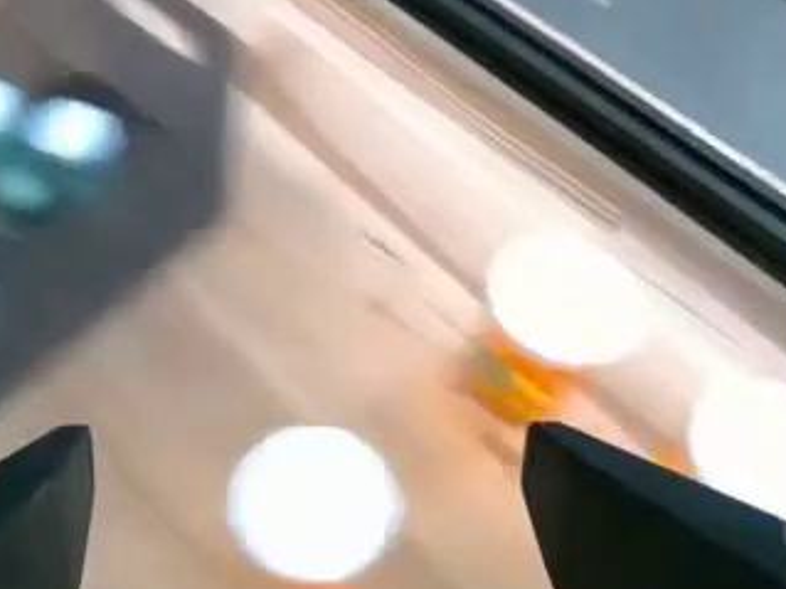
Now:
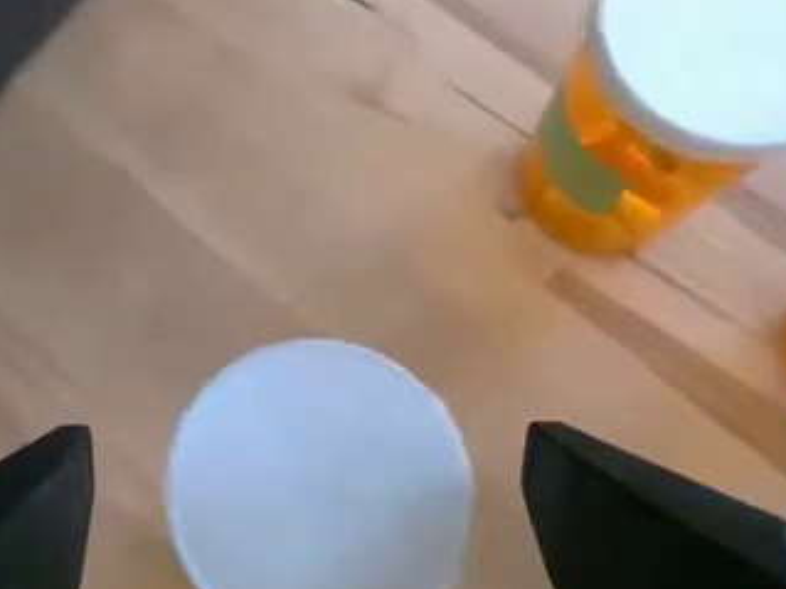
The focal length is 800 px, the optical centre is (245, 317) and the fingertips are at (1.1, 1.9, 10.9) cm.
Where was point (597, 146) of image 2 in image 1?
[499, 354]
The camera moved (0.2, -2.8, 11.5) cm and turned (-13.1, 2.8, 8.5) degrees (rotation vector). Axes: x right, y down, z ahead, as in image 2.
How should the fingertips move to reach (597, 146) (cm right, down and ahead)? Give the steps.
Match in image 1: (499, 354)
Lens distortion: small
Corrected for the turn = (499, 354) rotated by (13.1, -2.8, -8.5) degrees = (450, 135)
Shift in x = 450 - 597 = -147 px
Pixels from centre = 450 - 245 = 205 px
Depth = (focal length * move right - pixels from centre * move ahead) / shift = (800 * 0.2 - 205 * 11.5) / (-147) = (160 - 2357.5) / (-147) = -2197.5 / (-147) = 14.9 cm
Right of the camera = (x - centre x) * depth / focal length = (597 - 245) * 14.9 / 800 = 6.6 cm
Down from the camera = (y - centre y) * depth / focal length = (146 - 317) * 14.9 / 800 = -3.2 cm
Offset = (right, down, depth) - fingertips = (6.6, -3.2, 14.9) - (1.1, 1.9, 10.9) = (5.5, -5.1, 4.0) cm
Between the fingers? no
